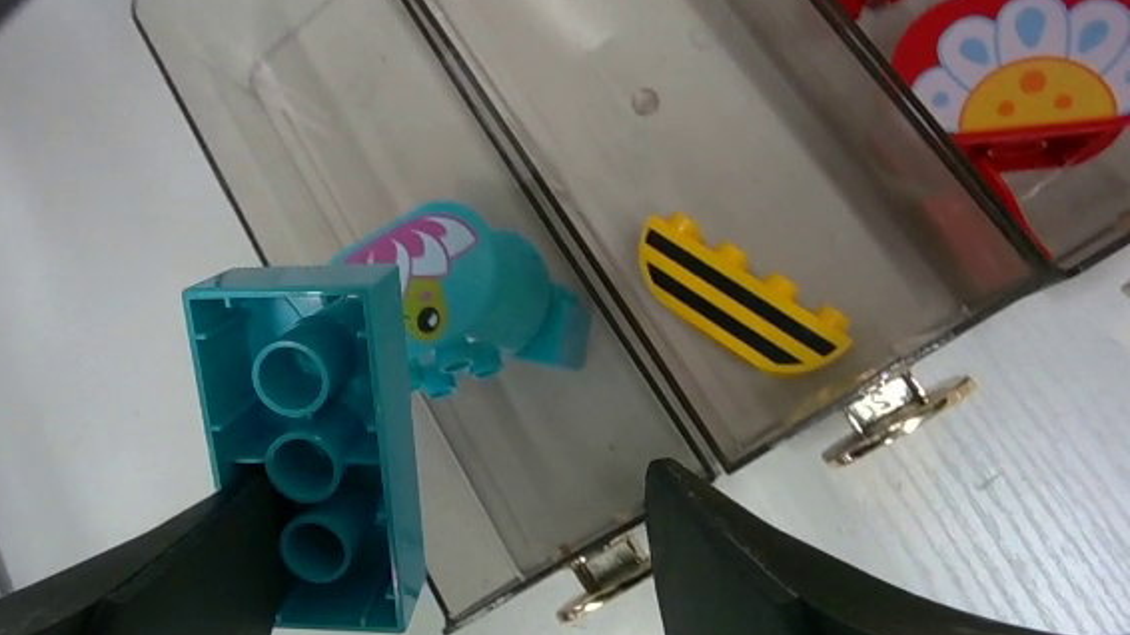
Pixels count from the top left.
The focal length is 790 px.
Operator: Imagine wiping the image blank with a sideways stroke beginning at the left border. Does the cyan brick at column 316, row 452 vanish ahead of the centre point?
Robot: yes
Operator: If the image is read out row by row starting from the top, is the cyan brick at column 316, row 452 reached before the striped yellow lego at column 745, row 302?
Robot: no
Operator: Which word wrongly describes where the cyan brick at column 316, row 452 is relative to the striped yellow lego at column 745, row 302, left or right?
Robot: right
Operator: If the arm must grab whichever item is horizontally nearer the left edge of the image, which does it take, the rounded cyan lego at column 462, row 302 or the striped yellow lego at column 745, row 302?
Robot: the rounded cyan lego
